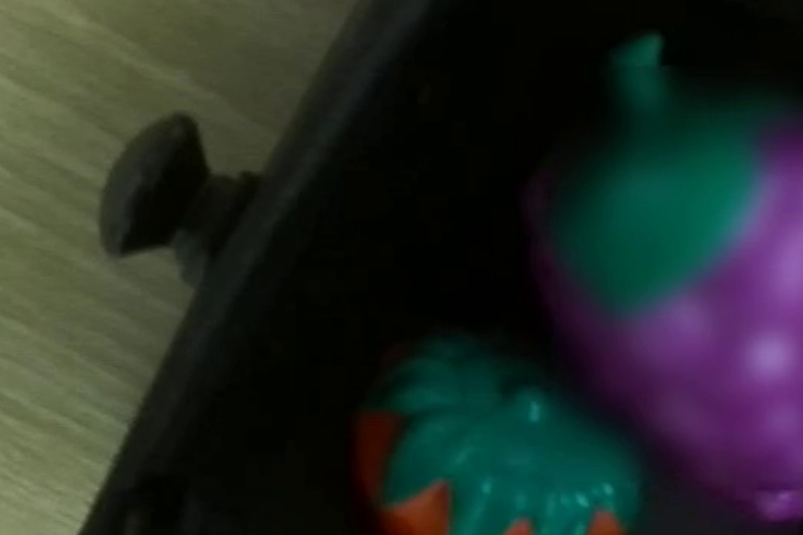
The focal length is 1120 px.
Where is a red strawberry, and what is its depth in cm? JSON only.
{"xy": [495, 500], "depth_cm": 16.8}
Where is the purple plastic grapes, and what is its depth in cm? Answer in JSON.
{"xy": [753, 326], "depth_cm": 14.4}
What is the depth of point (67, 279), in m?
0.214
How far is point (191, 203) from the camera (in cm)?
17.0
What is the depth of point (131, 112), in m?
0.200
